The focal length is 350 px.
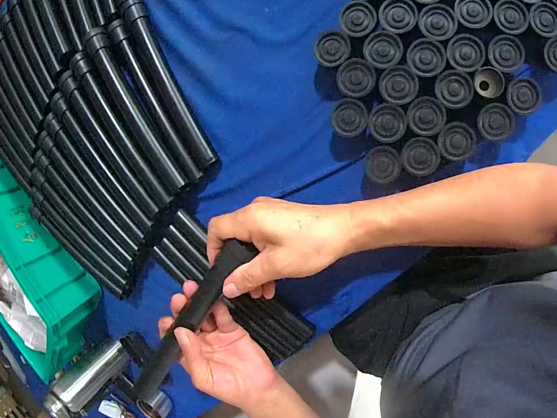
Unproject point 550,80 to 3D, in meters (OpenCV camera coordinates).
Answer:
(0.257, -0.126, 0.240)

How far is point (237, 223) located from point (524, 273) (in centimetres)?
35.8

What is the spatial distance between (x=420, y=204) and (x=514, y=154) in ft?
0.398

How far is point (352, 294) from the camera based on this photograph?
39.1 cm

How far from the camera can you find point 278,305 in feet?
1.328

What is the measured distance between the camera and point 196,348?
31.2 centimetres

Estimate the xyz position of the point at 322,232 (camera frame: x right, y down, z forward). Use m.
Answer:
(0.035, 0.019, 0.281)

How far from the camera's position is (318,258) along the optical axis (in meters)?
0.284

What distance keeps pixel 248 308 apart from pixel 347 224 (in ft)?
0.660

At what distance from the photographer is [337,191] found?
361mm

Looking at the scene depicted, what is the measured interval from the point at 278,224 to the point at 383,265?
0.510ft

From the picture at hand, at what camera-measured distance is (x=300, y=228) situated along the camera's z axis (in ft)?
0.925

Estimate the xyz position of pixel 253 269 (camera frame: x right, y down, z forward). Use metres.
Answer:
(-0.022, 0.051, 0.291)

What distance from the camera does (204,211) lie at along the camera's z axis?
16.55 inches

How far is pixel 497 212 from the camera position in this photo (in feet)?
0.812

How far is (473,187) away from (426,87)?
0.099m

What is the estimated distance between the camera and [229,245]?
30.4 cm
